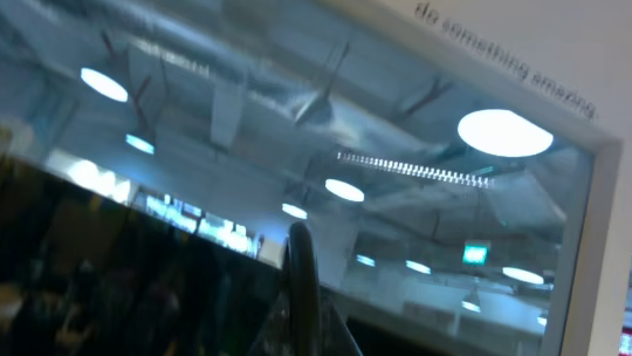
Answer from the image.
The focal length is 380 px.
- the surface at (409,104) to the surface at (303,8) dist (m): 0.323
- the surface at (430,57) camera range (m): 0.787
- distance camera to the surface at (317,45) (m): 0.829
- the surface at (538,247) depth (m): 0.843
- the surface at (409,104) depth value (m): 0.894
